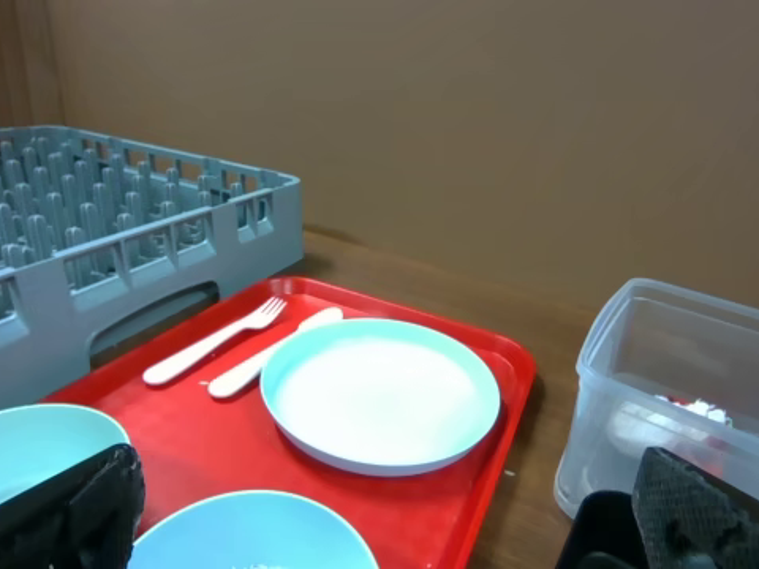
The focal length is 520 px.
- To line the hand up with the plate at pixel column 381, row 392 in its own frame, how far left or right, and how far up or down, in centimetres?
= 0.7 left, 18.1 down
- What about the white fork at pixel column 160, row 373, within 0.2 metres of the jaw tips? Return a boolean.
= false
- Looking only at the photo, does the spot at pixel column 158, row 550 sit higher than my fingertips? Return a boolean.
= false
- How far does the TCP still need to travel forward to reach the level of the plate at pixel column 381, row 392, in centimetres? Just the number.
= 26.8
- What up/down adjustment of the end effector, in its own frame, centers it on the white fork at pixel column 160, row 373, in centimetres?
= 16.2 down
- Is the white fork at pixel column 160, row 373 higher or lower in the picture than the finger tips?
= higher
